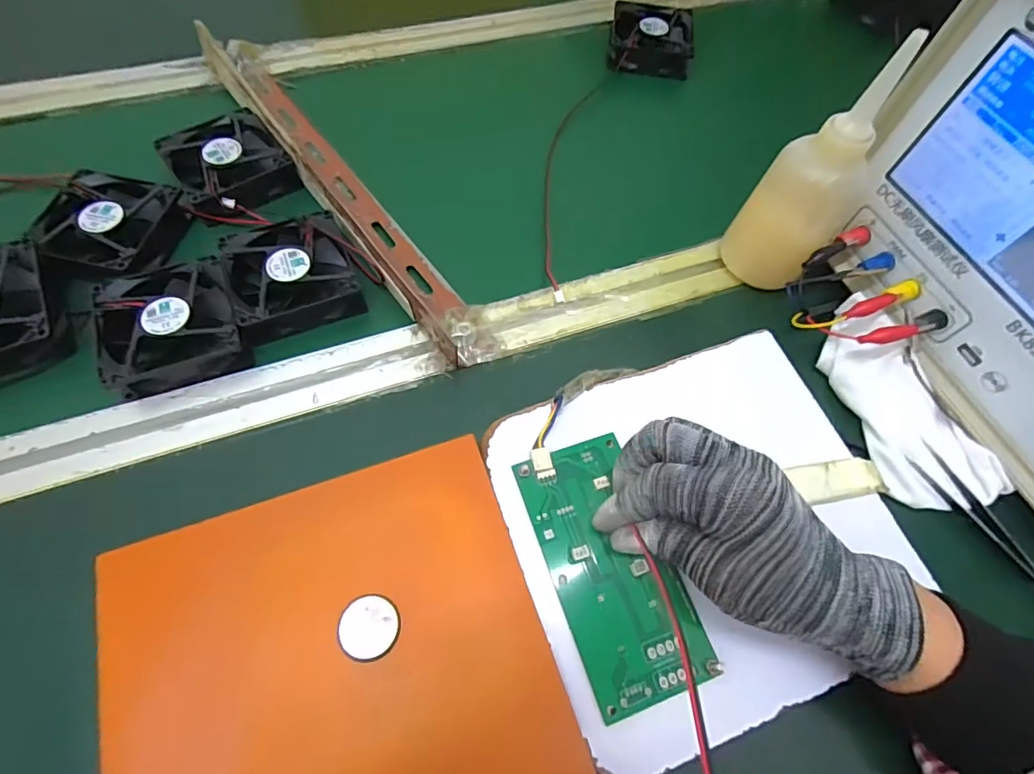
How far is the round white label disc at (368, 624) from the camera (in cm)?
25.4
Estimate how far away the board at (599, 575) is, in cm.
27.7
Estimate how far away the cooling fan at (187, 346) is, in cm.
33.6
